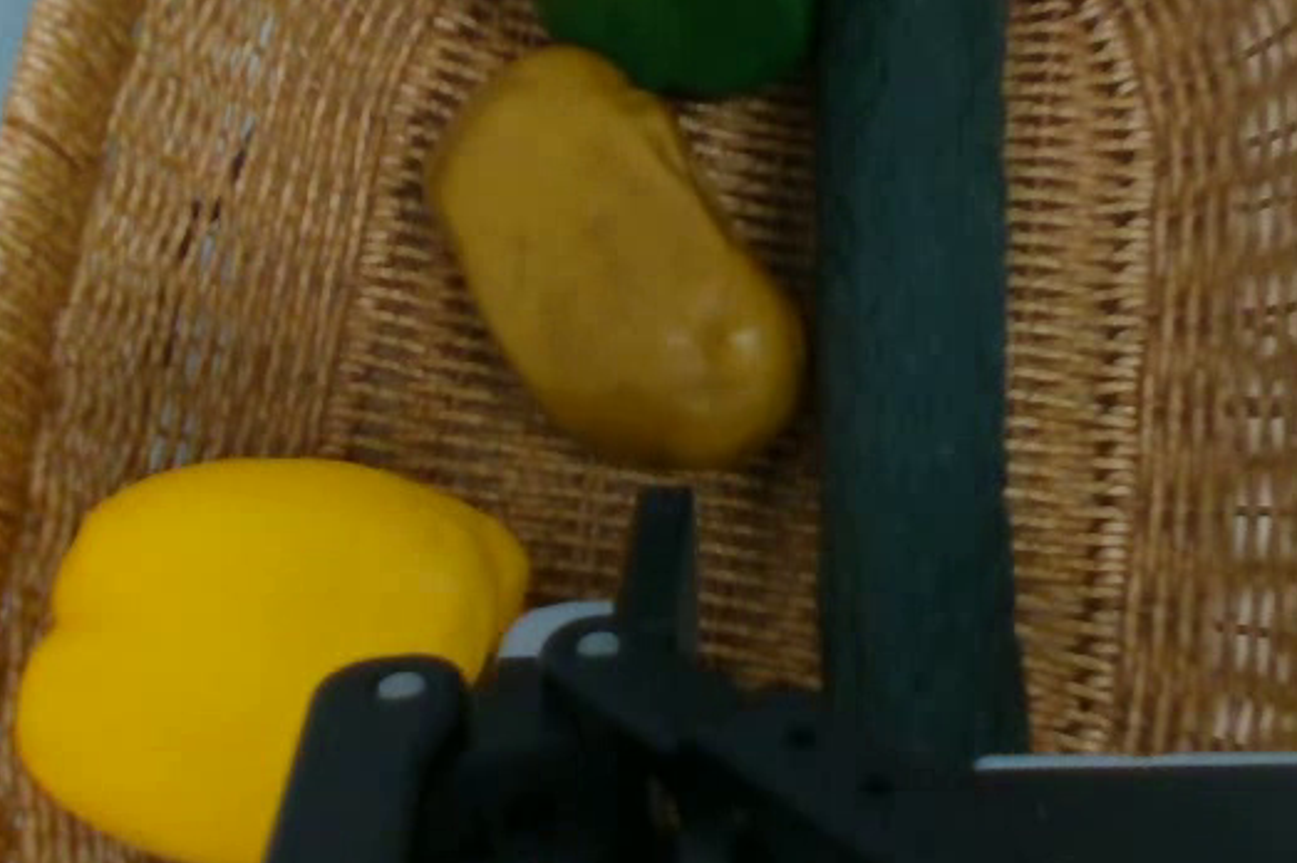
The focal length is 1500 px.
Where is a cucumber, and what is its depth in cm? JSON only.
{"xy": [911, 293], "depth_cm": 27.9}
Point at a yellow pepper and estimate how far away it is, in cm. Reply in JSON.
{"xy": [221, 584], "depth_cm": 24.7}
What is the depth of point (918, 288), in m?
0.280
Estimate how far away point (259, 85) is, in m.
0.333
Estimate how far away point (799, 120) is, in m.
0.341
